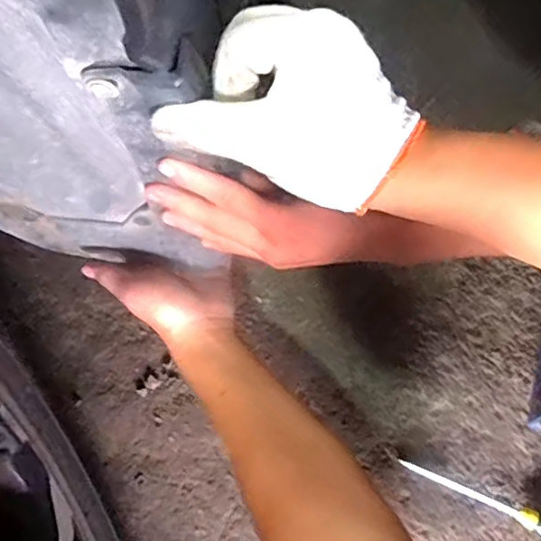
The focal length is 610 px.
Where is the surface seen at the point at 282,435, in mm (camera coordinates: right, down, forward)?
(9, 122, 438)

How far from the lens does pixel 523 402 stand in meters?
0.695

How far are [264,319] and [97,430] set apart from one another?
0.238 m

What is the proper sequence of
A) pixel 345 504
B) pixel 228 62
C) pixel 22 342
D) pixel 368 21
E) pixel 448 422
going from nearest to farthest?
pixel 228 62 < pixel 345 504 < pixel 448 422 < pixel 22 342 < pixel 368 21

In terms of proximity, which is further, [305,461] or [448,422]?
[448,422]

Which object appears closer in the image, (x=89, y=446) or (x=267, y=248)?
(x=267, y=248)

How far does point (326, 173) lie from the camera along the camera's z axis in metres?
0.322

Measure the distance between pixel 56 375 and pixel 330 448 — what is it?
1.397 ft

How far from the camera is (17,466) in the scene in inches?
18.89

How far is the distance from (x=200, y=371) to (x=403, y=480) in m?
0.314

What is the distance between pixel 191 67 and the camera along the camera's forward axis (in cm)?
32.0

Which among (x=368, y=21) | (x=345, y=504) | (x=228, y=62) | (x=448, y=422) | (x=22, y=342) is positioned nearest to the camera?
(x=228, y=62)

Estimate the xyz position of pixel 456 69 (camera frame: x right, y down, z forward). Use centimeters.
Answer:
(29.4, -31.5, 97.6)

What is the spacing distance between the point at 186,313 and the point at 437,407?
349mm

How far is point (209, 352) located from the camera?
490mm

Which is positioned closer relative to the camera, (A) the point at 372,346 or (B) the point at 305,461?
(B) the point at 305,461

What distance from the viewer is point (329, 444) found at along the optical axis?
1.429 feet

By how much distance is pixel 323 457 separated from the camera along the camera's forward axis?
1.391ft

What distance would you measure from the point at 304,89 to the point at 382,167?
0.181 feet

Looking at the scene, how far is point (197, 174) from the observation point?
39.2cm

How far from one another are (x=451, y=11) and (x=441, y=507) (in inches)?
28.89

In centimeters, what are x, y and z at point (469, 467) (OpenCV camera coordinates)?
(22.7, 22.4, 66.7)

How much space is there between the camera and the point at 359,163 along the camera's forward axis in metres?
0.318
